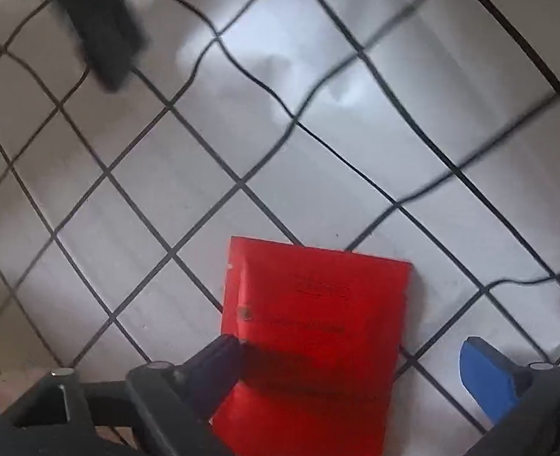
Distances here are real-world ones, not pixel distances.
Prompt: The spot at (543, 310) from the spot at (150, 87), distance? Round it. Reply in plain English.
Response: I get 18 centimeters.

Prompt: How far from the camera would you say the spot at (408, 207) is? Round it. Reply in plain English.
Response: About 15 centimeters from the camera.

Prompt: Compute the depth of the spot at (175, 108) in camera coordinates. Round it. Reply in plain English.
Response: It's 16 centimeters away.

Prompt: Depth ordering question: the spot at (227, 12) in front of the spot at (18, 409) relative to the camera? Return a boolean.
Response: false

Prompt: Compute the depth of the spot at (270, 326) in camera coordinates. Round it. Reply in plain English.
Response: 15 centimeters, roughly.

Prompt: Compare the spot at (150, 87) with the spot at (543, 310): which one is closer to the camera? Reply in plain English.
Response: The spot at (543, 310) is the nearer one.

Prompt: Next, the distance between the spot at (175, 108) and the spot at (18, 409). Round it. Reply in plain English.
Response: Roughly 13 centimeters in a straight line.

